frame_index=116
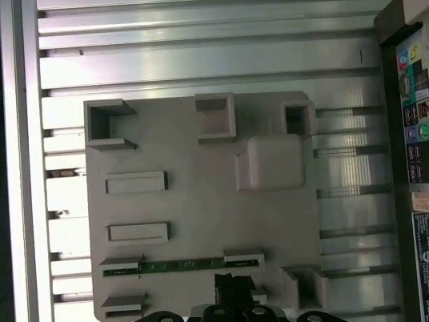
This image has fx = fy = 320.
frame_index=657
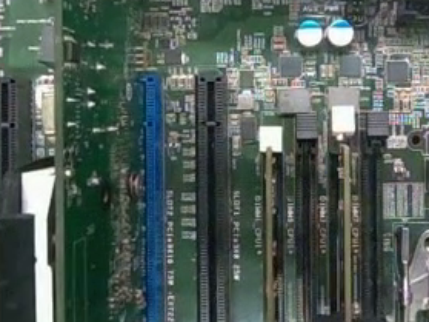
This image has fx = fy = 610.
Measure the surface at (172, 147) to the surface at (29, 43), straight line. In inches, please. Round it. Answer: Roughly 2 in in a straight line.
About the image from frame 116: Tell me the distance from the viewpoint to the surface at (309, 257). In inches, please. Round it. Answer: Its depth is about 12 in.
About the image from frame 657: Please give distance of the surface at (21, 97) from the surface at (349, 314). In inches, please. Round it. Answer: Roughly 5 in in a straight line.
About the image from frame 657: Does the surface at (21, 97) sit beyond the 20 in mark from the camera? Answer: no
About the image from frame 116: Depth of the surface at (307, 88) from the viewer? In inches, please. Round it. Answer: 12 in.
